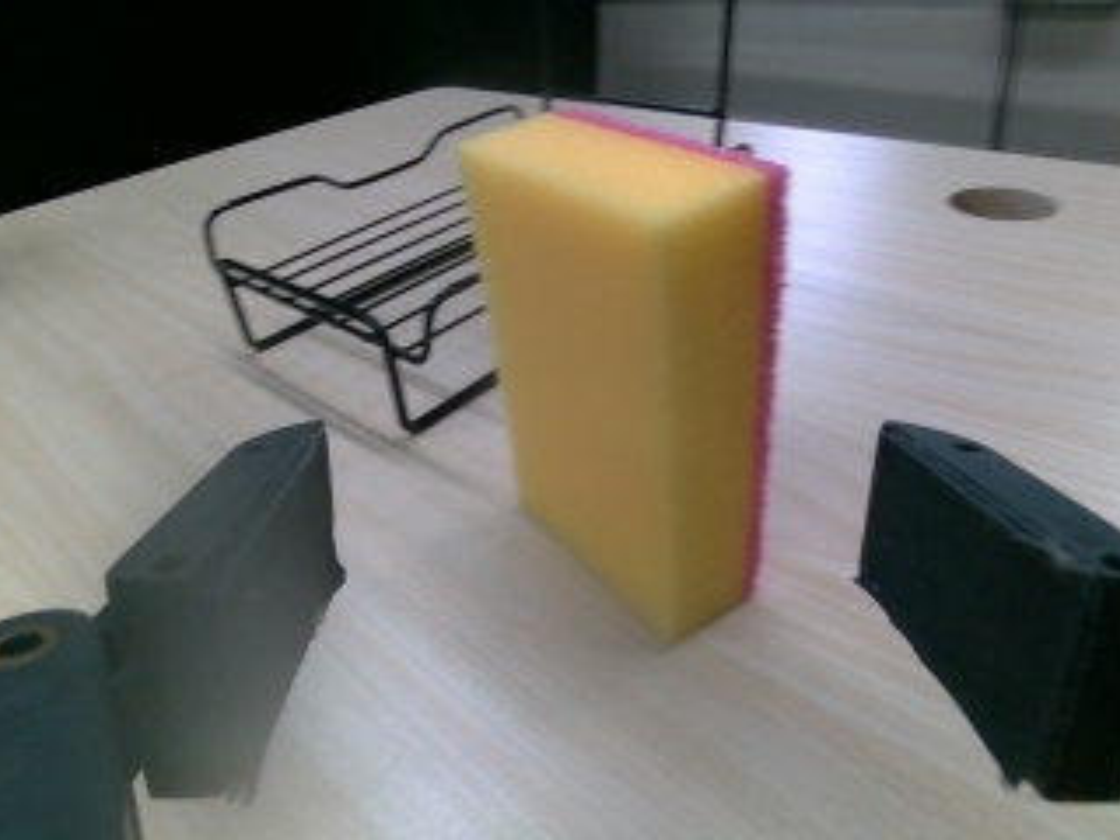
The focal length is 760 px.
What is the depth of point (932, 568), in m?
0.09
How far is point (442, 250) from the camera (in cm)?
39.4
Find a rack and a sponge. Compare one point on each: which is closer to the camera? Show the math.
Rack: at (376, 274), depth ≈ 38.4 cm
Sponge: at (628, 218), depth ≈ 12.8 cm
Compare the depths: 12.8 < 38.4
Closer to the camera: sponge
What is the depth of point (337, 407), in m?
0.29
